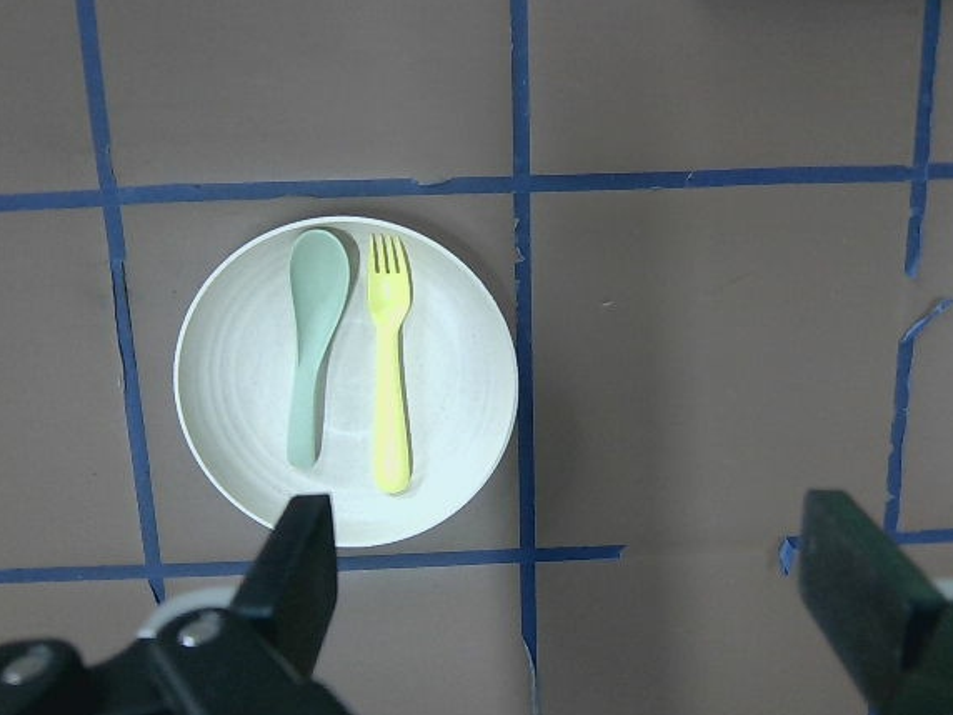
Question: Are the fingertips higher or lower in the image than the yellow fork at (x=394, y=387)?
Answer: lower

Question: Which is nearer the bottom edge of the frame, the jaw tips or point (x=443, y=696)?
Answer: point (x=443, y=696)

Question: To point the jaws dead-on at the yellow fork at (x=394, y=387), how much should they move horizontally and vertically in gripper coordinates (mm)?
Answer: left by 88 mm, then down by 63 mm

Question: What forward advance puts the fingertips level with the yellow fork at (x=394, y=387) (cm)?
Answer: about 30.1 cm

